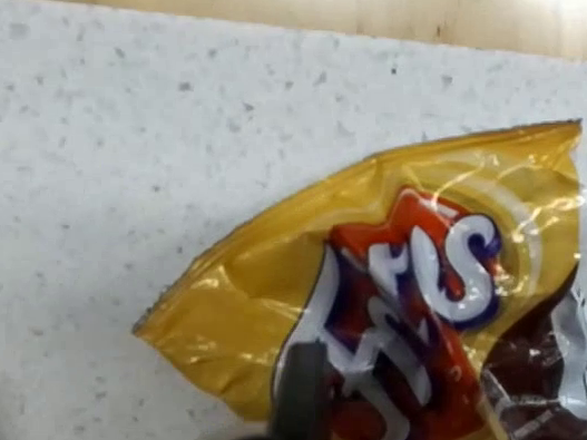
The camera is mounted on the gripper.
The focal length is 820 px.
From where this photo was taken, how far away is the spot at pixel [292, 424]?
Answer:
12.6 cm
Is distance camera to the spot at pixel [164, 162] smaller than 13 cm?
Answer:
no
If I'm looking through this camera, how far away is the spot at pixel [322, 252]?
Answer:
19.3 cm
